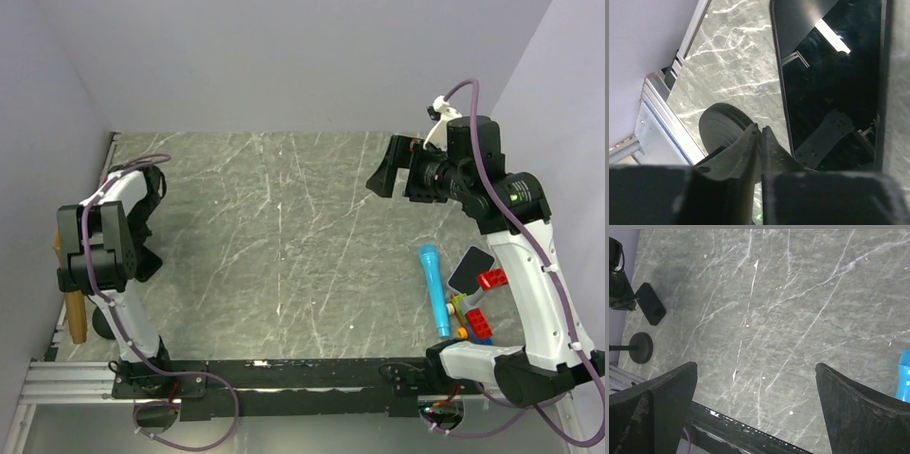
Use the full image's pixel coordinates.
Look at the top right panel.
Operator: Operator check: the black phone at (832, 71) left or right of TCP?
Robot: right
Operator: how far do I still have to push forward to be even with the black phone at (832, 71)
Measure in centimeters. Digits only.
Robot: 3.1
